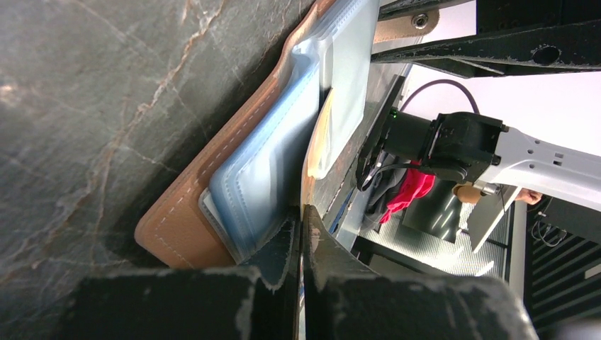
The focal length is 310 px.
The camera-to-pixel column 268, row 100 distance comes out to ten centimetres.
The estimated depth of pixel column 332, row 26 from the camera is twelve centimetres.
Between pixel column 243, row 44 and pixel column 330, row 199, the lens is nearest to pixel column 243, row 44.
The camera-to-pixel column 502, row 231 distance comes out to four hundred eighteen centimetres.
